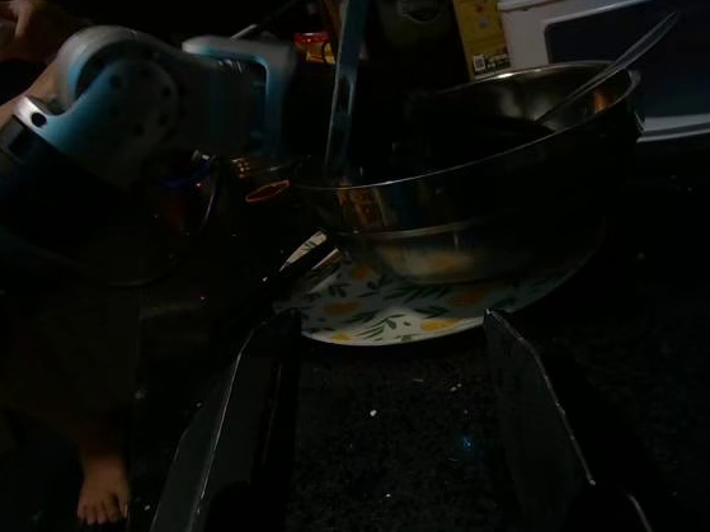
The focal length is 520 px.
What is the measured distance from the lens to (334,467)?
7.07 inches

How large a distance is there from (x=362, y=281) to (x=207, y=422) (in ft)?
0.725

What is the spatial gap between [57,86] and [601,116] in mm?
217

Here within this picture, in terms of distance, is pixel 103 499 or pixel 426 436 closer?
pixel 426 436

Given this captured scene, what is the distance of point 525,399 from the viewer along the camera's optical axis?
0.087 m

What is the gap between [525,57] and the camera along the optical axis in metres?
0.360

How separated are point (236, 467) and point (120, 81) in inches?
7.45

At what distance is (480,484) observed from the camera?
0.154 meters

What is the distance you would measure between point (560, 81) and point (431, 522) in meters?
0.241

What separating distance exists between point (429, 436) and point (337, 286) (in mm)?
132

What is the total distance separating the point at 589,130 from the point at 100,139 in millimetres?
197

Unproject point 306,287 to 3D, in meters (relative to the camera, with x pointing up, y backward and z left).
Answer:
(-0.012, -0.308, 0.029)

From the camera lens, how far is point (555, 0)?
32.5 centimetres

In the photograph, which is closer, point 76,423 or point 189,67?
point 189,67

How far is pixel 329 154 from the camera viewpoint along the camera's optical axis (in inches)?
10.03

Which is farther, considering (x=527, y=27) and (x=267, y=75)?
(x=527, y=27)

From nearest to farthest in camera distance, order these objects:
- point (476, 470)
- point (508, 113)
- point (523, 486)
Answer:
point (523, 486) < point (476, 470) < point (508, 113)

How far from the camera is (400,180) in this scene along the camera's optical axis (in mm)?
202

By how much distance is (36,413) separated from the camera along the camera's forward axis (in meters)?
0.927

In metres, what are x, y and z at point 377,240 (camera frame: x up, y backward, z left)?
(0.012, -0.228, -0.010)

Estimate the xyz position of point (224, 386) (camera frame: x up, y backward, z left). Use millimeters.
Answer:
(-18, -79, 20)

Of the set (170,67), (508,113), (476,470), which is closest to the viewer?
(476,470)

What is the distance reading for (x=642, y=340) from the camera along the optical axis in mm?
185
